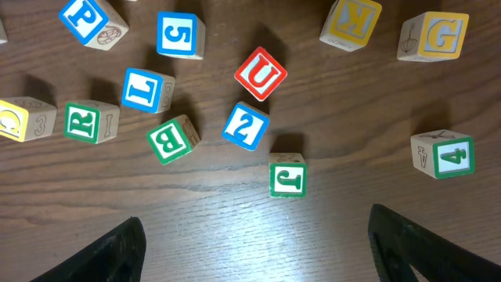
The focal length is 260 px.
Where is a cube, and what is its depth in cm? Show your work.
Pixel: (354, 14)
Edge pixels: (329, 13), (372, 31)
Size in the image = sqrt((372 - 329)**2 + (31 - 13)**2) = 47 px
True size ~ 3.3 cm
Distance from the camera = focal length * true size / size in the image = 260 * 3.3 / 47 = 18.3 cm
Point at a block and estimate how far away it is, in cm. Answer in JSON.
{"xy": [434, 31], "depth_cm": 17.9}
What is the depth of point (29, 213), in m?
0.264
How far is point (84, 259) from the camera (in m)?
0.065
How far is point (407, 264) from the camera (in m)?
0.077
